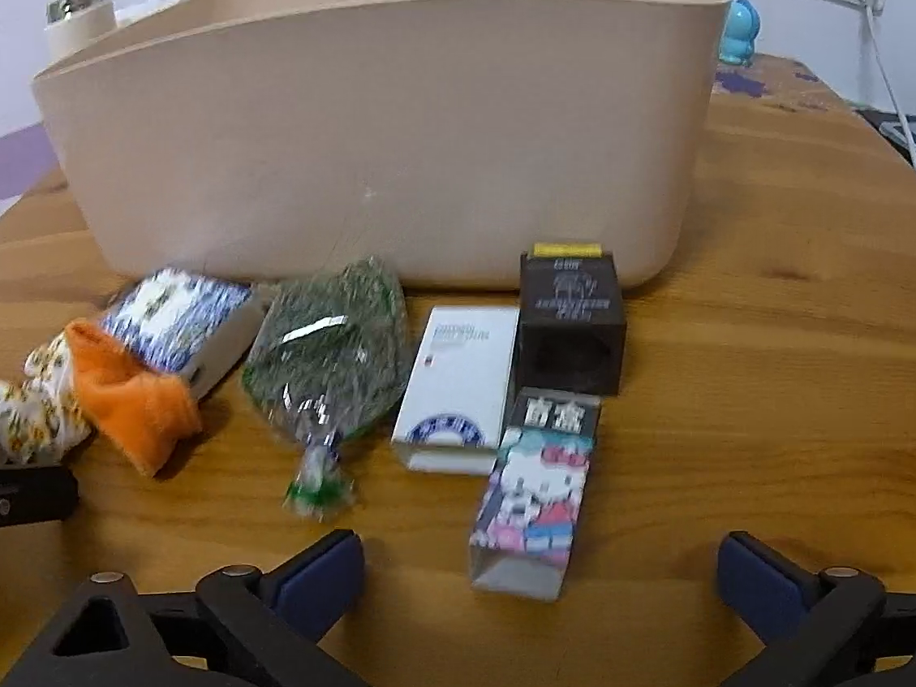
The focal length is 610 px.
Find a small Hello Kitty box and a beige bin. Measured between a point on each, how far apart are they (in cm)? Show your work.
Small Hello Kitty box: pixel (523, 529), depth ≈ 14.0 cm
Beige bin: pixel (438, 115), depth ≈ 17.3 cm
Gap across the image ≈ 12.3 cm
Depth gap = 17.3 − 14.0 = 3.3 cm
Distance = √(gap across the image² + depth gap²) = √(12.3² + 3.3²) = 12.7 cm
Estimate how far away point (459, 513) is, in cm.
17.1
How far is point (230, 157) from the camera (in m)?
0.18
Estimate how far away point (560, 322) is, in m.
0.18
